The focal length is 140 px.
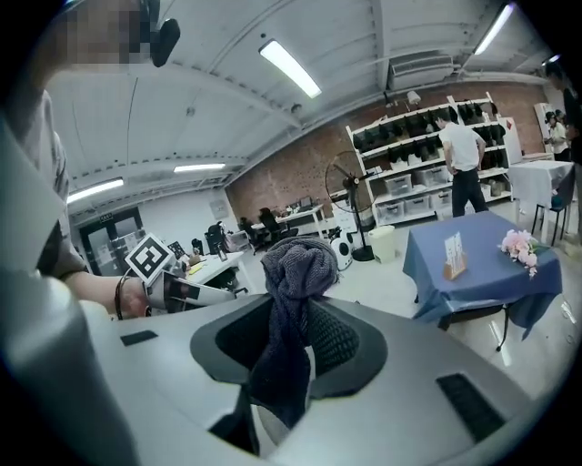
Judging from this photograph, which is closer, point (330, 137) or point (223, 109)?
point (223, 109)

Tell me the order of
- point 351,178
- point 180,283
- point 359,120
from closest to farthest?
1. point 180,283
2. point 351,178
3. point 359,120

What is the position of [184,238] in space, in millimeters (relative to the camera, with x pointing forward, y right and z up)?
(3607, -3285, -282)

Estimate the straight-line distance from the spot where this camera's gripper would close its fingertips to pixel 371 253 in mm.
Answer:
1969

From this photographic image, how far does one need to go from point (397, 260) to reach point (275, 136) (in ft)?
12.44

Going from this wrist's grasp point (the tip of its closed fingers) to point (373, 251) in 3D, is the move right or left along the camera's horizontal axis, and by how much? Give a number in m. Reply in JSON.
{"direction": "right", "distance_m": 1.054}

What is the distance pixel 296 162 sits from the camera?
3.31 meters

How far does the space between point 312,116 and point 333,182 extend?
163.1 cm

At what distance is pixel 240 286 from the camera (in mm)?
2240

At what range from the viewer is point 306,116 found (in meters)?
2.67

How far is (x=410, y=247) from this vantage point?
679 millimetres

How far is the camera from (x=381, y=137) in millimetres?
1779

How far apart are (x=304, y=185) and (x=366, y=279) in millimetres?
2714

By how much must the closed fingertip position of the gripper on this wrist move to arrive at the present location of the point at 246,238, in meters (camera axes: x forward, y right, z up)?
(4.638, -1.558, -0.304)

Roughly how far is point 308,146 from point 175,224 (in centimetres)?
434.6

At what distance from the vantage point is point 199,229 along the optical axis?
4.03 meters

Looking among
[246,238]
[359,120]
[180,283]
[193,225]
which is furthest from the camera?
[246,238]

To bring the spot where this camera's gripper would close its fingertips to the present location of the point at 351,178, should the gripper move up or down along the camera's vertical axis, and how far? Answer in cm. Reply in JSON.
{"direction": "up", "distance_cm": 66.6}

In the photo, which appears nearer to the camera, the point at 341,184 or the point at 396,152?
the point at 396,152

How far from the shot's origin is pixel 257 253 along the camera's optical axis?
396.6 cm

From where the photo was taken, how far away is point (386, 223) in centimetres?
221.5

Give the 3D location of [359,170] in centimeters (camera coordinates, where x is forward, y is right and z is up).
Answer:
(261.4, 145.7, 123.5)

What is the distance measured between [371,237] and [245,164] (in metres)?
3.96

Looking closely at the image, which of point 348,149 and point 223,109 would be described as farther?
point 348,149

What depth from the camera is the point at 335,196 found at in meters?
2.77

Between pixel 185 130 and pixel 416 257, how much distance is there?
10.696 feet

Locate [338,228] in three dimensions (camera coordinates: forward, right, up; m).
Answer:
(1.976, 0.709, 0.000)
